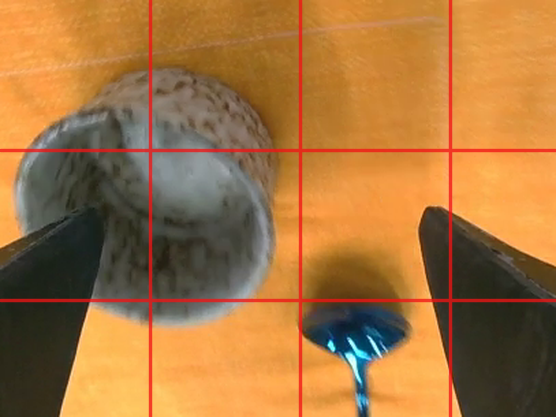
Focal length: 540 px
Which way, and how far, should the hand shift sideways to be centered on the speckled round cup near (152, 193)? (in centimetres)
left: 3.7 cm
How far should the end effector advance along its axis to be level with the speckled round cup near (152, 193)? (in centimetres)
2.3 cm
